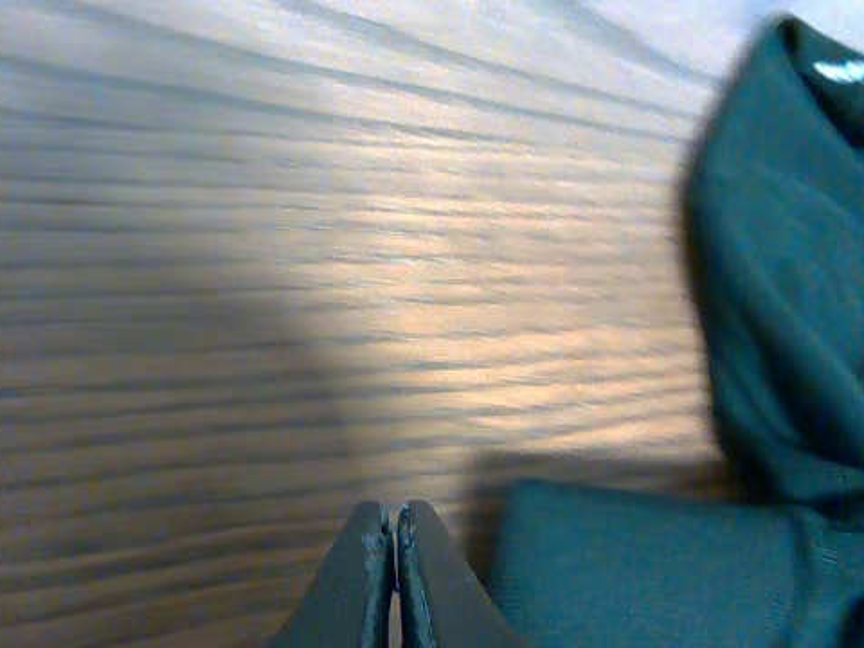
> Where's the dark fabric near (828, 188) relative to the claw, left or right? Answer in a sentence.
To center on the dark fabric near (828, 188), the arm must translate right.
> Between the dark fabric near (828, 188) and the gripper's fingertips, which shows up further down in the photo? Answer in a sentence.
In the photo, the gripper's fingertips appear further down.
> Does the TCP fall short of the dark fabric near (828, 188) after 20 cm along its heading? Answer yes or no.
No
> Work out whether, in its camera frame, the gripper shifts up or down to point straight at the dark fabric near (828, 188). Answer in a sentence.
Pointing the TCP at the dark fabric near (828, 188) means moving it in the image up.
